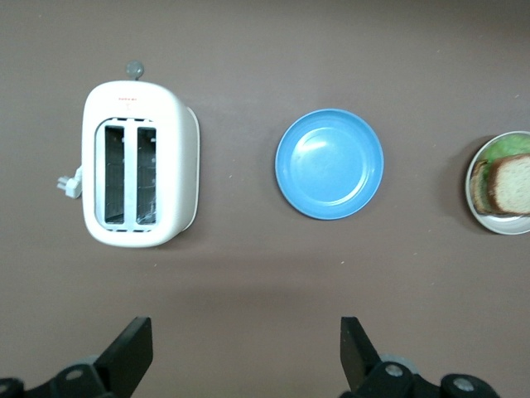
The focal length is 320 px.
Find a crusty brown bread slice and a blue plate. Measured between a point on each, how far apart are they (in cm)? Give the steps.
Crusty brown bread slice: at (508, 178), depth ≈ 54.6 cm
Blue plate: at (330, 163), depth ≈ 59.4 cm
Difference across the image ≈ 30.1 cm
Depth difference = 59.4 - 54.6 = 4.8 cm
Distance = √(difference across the image² + depth difference²) = √(30.1² + 4.8²) = 30.5 cm
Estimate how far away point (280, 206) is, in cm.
60.1
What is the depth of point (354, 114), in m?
0.572
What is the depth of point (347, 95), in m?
0.594
